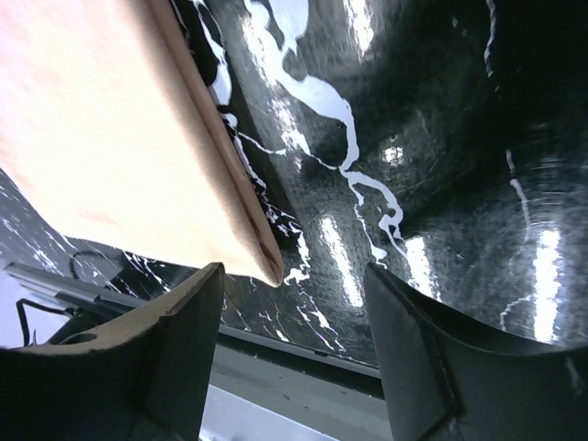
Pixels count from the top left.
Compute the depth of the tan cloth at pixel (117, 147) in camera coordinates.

176mm from the camera.

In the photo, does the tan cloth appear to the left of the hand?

yes

